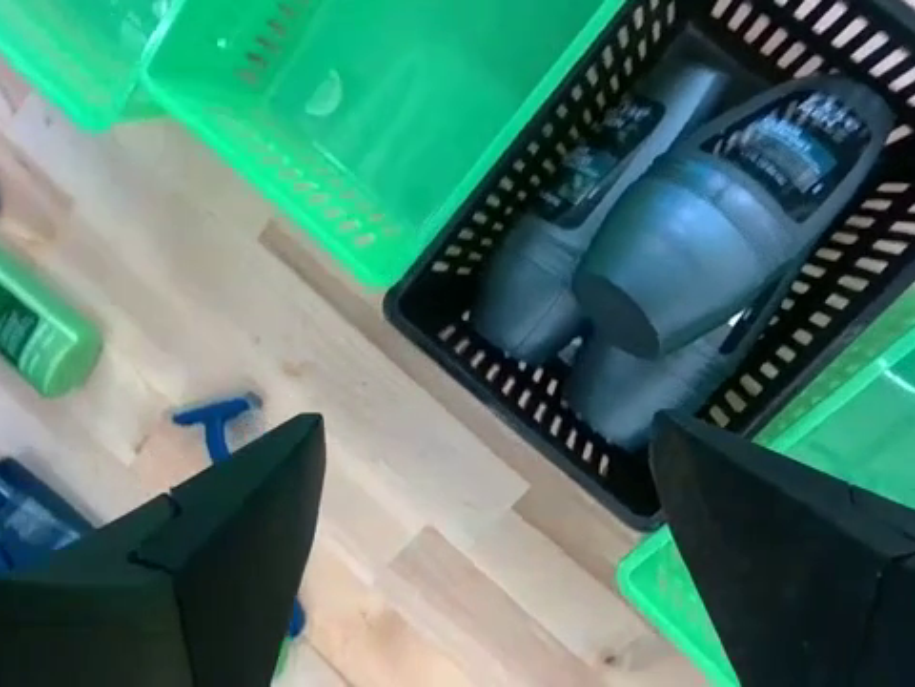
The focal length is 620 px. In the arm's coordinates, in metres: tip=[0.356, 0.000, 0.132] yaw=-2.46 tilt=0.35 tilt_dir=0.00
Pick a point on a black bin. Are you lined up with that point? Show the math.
Black bin: pixel (485, 344)
Spot straight below the gripper: (559, 353)
Error right in the image ≈ -0.025 m
Error up in the image ≈ 0.002 m
Image right, in the arm's axes = (cos(yaw), sin(yaw)) = (cos(-2.46), sin(-2.46)) = (-0.777, -0.630)
Image up, in the arm's axes = (-sin(yaw), cos(yaw)) = (0.630, -0.777)
Move = error right × image right + error up × image up = -0.025 × (-0.777, -0.630) + 0.002 × (0.630, -0.777) = (0.021, 0.014) m
Target = tip + move = (0.356, 0.000) + (0.021, 0.014) = (0.377, 0.014) m
Distance to move = √(0.021² + 0.014²) = 0.025 m
Lined up (within 0.02 m)? 0.025 ≥ 0.02, so no
